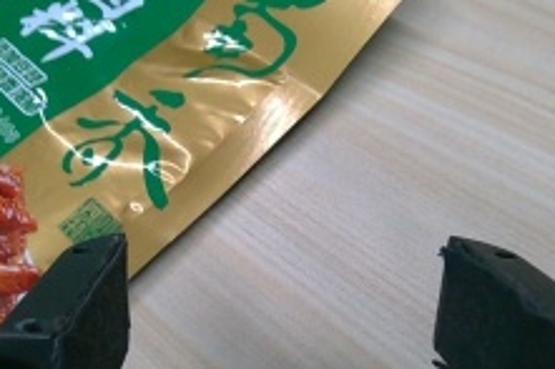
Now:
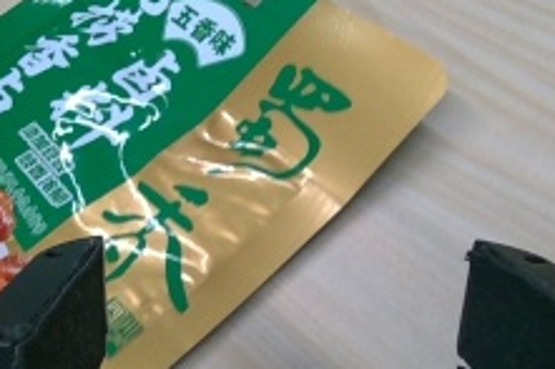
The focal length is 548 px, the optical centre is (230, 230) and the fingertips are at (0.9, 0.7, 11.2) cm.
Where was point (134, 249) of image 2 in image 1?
[110, 153]
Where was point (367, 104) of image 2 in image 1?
out of view
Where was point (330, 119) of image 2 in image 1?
[305, 15]
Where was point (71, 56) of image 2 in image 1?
out of view
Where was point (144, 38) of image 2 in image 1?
out of view
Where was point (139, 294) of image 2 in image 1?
[117, 195]
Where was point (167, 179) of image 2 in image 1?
[142, 85]
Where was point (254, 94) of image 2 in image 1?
out of view
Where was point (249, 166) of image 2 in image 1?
[226, 68]
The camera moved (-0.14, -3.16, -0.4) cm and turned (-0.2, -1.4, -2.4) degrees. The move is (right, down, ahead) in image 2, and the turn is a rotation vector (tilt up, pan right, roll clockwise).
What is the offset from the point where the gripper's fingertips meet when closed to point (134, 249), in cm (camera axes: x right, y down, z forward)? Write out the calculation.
Match in image 1: (110, 153)
Lens distortion: small
Without the rotation = (110, 153) rotated by (0.2, 1.4, 2.4) degrees = (127, 147)
Parallax in y = 147 - 249 = -102 px
Pixels from centre = 147 - 230 = -83 px
Depth = (focal length * move down - pixels from centre * move ahead) / parallax = (548 * (-3.16) - (-83) * (-0.4)) / (-102) = (-1731.68 - 33.2) / (-102) = -1764.88 / (-102) = 17.3 cm
Right of the camera = (x - centre x) * depth / focal length = (134 - 230) * 17.3 / 548 = -3.0 cm
Down from the camera = (y - centre y) * depth / focal length = (249 - 230) * 17.3 / 548 = 0.6 cm
From the fingertips = (right, down, depth) - fingertips = (-3.0, 0.6, 17.3) - (0.9, 0.7, 11.2) = (-3.9, -0.1, 6.1) cm
Would closing now pinch that exact spot? no
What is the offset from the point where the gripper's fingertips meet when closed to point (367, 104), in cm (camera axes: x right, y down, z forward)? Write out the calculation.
Match in image 1: out of view, so can't triangulate
Estimated depth: about 17.3 cm
Right of the camera = (x - centre x) * depth / focal length = (367 - 230) * 17.3 / 548 = 4.3 cm
Down from the camera = (y - centre y) * depth / focal length = (104 - 230) * 17.3 / 548 = -4.0 cm
From the fingertips = (right, down, depth) - fingertips = (4.3, -4.0, 17.3) - (0.9, 0.7, 11.2) = (3.4, -4.7, 6.1) cm
Would closing now pinch that exact spot? no
